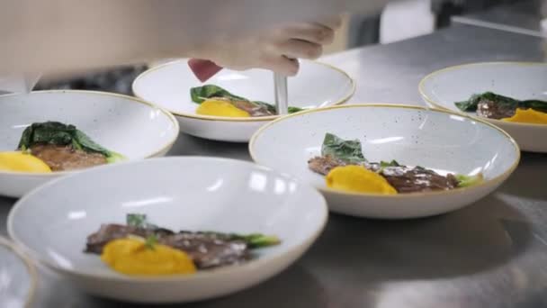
Between the surface at (x=231, y=26) and the sliced meat at (x=180, y=240), the greater distance from the camera belongs to the sliced meat at (x=180, y=240).
The white ceramic bowl at (x=175, y=211) has a depth from the camera of 0.968 meters.
The z-distance from the camera to the surface at (x=444, y=224) is 0.990 meters.
The estimated depth of the surface at (x=507, y=227) from the camera is 0.987 meters.
